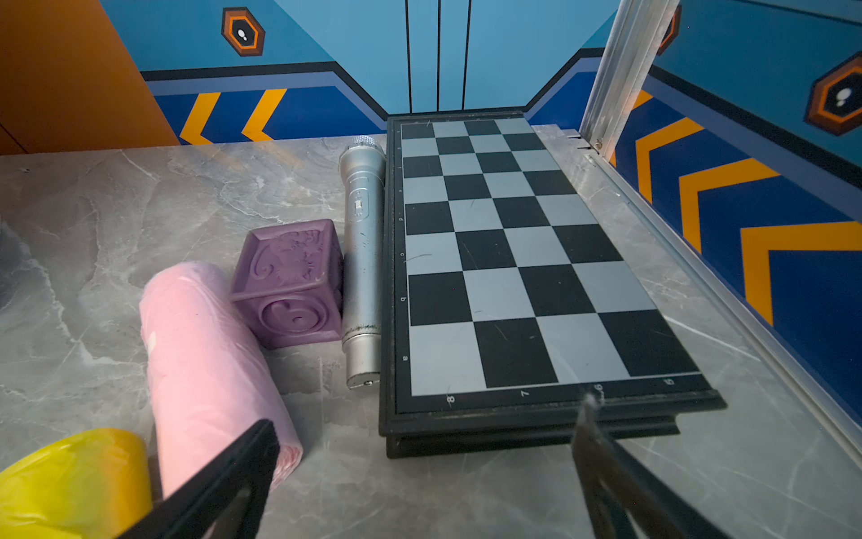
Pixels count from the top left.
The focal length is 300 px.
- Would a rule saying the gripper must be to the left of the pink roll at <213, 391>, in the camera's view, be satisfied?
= no
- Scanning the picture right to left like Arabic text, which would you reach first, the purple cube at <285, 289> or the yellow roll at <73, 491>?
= the purple cube
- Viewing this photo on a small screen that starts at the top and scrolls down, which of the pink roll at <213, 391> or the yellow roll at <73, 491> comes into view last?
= the yellow roll
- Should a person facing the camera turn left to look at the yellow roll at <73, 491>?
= no
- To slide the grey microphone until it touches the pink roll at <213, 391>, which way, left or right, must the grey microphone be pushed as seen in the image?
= left
